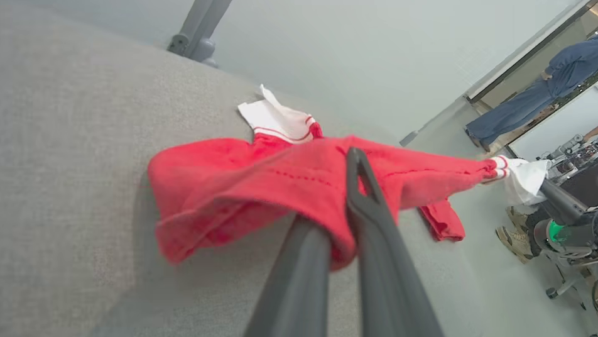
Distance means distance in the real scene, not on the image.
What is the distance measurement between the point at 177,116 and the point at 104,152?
3.97 inches

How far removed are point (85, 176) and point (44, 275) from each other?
0.281ft

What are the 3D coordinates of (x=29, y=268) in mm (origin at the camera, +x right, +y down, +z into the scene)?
(-189, 70, 234)

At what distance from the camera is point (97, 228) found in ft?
0.892

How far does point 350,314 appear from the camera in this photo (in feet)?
1.208

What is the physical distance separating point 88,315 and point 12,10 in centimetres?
34.5

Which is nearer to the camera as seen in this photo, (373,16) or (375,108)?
(373,16)

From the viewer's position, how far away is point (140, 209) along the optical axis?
0.299 meters

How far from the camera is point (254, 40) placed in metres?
0.782

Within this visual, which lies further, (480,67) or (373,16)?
(480,67)

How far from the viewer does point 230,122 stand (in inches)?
17.29

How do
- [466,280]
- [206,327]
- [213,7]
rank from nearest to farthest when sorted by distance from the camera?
1. [206,327]
2. [466,280]
3. [213,7]

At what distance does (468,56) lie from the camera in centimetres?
99.8

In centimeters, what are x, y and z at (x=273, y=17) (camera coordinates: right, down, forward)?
(-6.3, -37.9, 74.0)

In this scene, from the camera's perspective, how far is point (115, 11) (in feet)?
2.095

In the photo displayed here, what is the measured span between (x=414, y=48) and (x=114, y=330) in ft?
3.226

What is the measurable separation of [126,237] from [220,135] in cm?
17.3

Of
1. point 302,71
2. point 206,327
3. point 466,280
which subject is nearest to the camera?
point 206,327

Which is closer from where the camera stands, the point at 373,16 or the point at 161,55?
the point at 161,55

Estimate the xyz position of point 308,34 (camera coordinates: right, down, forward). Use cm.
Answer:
(2.8, -36.7, 79.9)

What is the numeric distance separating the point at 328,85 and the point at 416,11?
0.344m

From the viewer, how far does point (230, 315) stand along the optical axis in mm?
299

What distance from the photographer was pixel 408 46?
0.902 m
